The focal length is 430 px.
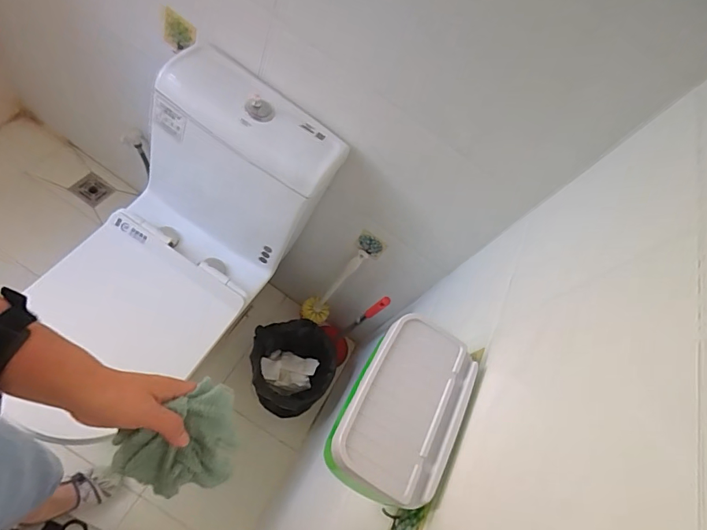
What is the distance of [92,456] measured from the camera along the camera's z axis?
3.675ft

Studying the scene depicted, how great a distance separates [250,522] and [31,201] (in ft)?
4.00

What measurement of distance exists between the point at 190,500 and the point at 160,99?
103.1 centimetres

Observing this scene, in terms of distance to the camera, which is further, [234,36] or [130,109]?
[130,109]

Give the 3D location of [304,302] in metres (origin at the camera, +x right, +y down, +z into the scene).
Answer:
(-0.163, 0.126, 1.445)

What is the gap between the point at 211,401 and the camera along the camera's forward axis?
16.56 inches

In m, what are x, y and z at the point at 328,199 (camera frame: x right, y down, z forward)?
(-0.068, -0.176, 1.166)

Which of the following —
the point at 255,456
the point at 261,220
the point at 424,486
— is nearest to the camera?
the point at 424,486

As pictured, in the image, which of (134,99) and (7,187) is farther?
(7,187)

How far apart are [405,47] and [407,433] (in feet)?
1.87

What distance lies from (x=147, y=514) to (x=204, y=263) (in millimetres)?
694

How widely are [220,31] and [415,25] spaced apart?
0.50 metres

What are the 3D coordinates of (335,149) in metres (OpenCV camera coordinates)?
(-0.037, -0.235, 0.884)

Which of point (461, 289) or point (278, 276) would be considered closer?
point (461, 289)

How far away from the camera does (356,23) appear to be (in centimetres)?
69.7

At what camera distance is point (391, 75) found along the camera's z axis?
77.8 cm

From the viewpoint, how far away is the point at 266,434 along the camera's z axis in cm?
133.7

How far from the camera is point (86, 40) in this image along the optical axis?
3.510ft

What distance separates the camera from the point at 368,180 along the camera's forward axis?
42.66 inches

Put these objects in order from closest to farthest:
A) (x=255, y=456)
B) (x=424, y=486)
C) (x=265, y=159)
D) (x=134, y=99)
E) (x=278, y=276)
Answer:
(x=424, y=486) < (x=265, y=159) < (x=134, y=99) < (x=255, y=456) < (x=278, y=276)

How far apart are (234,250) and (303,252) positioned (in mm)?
286

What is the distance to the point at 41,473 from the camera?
0.67m

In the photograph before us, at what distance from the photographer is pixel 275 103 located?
0.88 m
